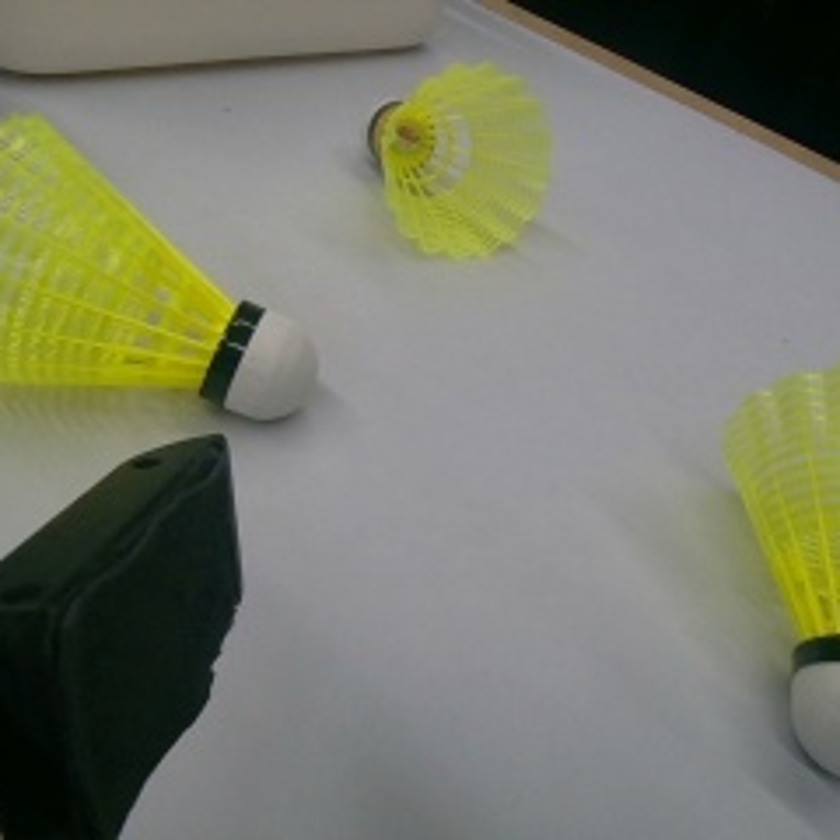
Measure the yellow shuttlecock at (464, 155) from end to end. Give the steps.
Actual size ≈ 6.1 cm
Endpoints: (428, 82), (506, 239)
Size in pixels = √((506 - 428)² + (239 - 82)²) = 175 px
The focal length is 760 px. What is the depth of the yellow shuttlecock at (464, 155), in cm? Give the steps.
Depth = focal length · actual size / size in pixels = 760 · 6.1 / 175 = 26.5 cm
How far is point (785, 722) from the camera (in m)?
0.162
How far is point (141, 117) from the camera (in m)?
0.298
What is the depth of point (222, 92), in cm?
32.9
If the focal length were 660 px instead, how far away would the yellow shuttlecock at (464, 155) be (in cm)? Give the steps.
Depth = focal length · actual size / size in pixels = 660 · 6.1 / 175 = 23.0 cm
